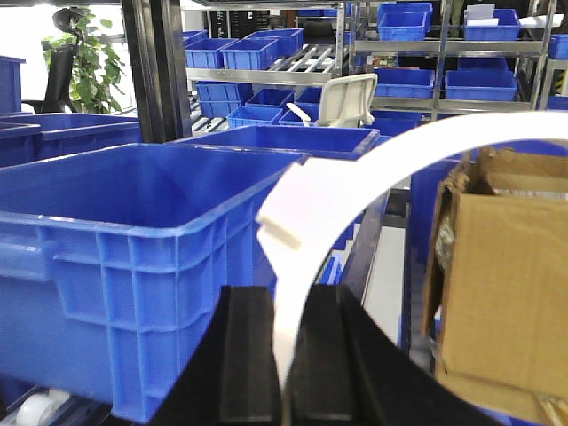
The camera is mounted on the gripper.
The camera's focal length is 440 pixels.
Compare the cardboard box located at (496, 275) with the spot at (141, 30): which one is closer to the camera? The cardboard box located at (496, 275).
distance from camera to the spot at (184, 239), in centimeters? Around 31.5 cm.
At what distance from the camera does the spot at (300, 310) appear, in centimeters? Around 10.2 cm.
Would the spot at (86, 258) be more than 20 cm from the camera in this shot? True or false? True.
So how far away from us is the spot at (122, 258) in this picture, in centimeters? Around 32.1 cm.
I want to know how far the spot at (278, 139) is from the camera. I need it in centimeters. Around 107.9 cm.
